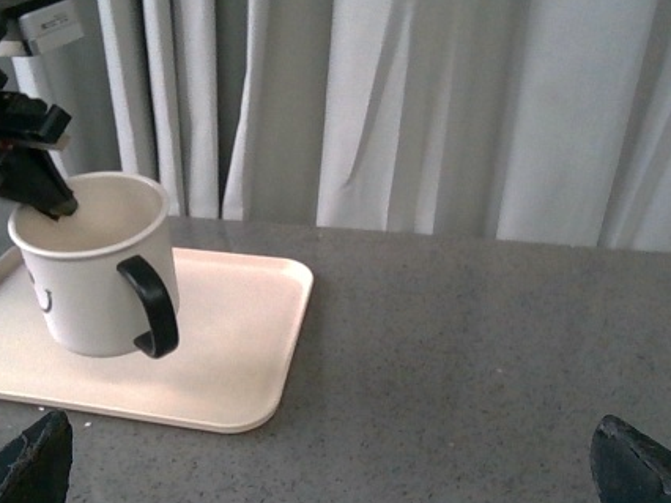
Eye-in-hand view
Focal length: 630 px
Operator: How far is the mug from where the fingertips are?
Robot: 0.294 metres
